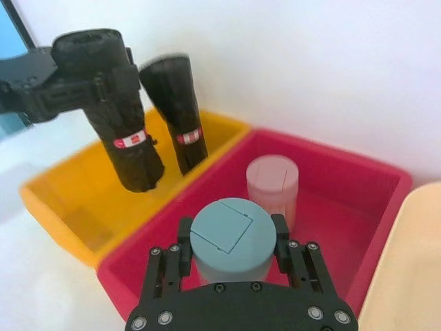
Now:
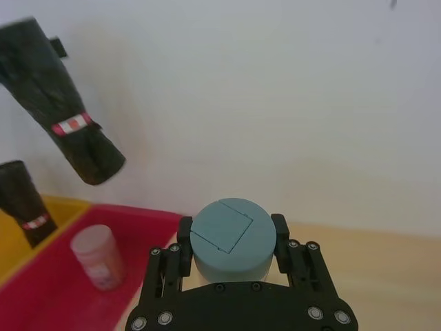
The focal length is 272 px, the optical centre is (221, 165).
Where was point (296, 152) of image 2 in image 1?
out of view
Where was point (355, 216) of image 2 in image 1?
out of view
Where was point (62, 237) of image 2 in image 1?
[224, 162]
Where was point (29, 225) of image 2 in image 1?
[184, 138]
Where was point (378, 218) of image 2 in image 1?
out of view
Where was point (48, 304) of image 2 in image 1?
hidden
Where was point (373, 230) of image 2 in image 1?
out of view
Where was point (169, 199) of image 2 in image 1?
[379, 140]
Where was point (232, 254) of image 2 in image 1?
moved
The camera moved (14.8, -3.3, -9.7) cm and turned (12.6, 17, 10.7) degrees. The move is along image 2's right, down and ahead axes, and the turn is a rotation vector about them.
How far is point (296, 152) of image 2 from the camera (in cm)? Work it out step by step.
Match in image 1: out of view, so can't triangulate
Depth by eye ≈ 29.5 cm
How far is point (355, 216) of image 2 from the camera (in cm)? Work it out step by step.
Match in image 1: out of view, so can't triangulate
Depth by eye ≈ 30.8 cm
